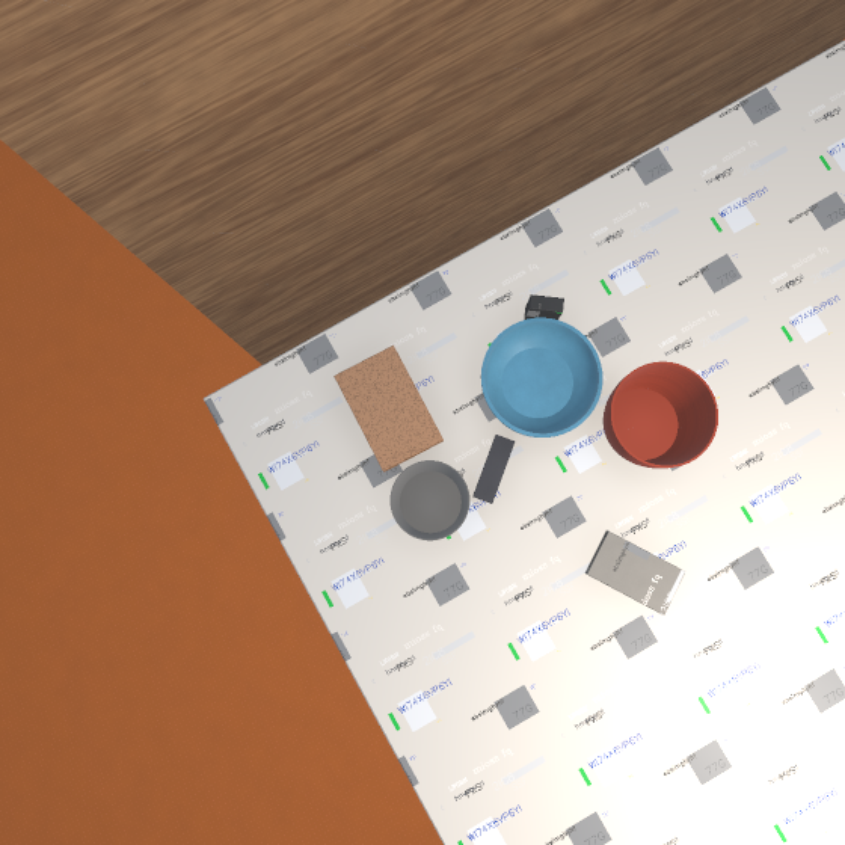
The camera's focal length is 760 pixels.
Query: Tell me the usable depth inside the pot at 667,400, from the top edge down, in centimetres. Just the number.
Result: 9.1
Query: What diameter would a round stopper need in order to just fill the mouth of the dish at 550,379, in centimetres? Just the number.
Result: 13.2
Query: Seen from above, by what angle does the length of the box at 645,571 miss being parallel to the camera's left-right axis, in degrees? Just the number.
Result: 28
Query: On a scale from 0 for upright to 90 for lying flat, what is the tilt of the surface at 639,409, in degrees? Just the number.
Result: 90
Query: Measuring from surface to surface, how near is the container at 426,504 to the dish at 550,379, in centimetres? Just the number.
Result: 8.3
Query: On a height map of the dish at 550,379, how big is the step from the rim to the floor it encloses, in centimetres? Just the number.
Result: 3.9
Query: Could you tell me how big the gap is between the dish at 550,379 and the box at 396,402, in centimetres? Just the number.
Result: 6.4
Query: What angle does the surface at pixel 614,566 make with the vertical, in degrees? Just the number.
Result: 90
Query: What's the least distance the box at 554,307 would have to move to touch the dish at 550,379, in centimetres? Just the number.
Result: 0.5
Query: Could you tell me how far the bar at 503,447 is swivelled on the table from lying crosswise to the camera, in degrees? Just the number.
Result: 69
